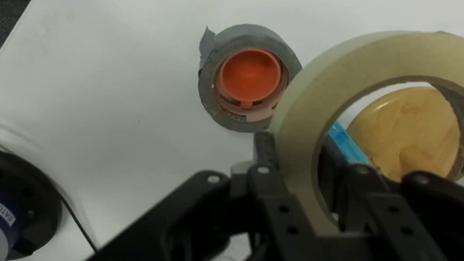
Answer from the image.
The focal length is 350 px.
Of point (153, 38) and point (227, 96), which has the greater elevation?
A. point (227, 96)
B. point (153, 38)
A.
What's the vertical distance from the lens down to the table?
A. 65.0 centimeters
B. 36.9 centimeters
B.
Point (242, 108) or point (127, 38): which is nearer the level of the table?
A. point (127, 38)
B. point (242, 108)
A.
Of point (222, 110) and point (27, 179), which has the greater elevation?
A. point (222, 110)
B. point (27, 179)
A.
